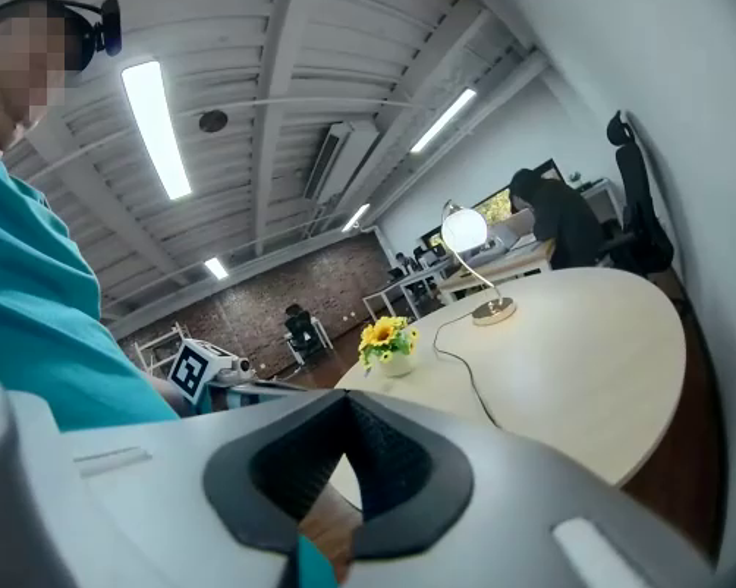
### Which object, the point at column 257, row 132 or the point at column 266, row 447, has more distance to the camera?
The point at column 257, row 132.

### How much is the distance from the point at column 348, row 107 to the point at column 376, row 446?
3.49 m.

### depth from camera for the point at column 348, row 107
2.42 m.

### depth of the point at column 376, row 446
0.08 m.

